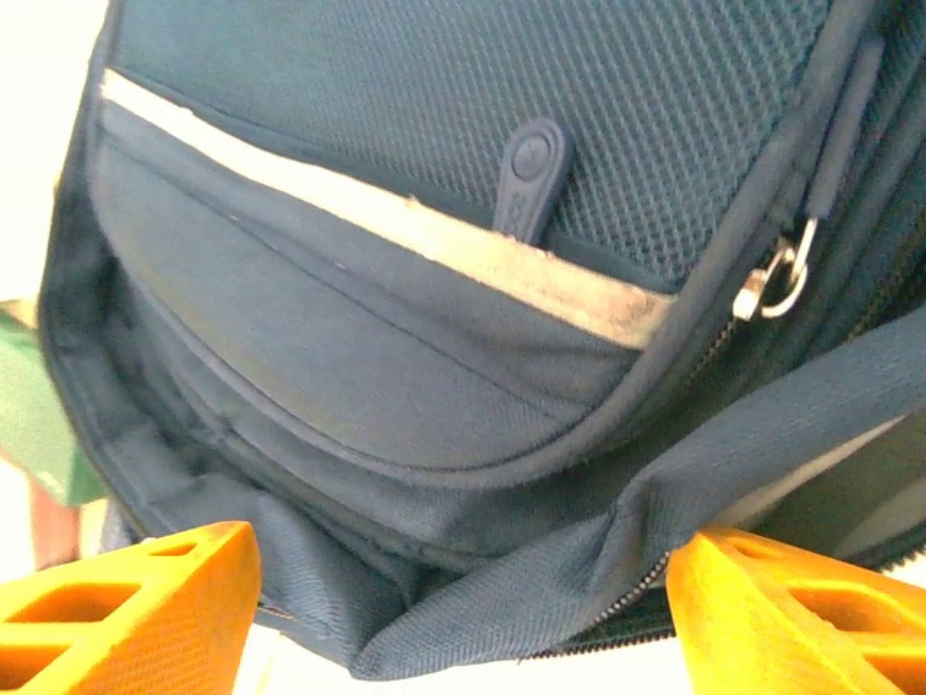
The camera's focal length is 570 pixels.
Should someone who says the metal zipper slider at column 750, row 303 appears right of the gripper in the wrist camera view be corrected? Answer in JSON.
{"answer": "no"}

As the wrist camera sees it, which direction, left or right, brings the gripper toward contact with the metal zipper slider at column 750, row 303? Answer in JSON.
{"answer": "right"}

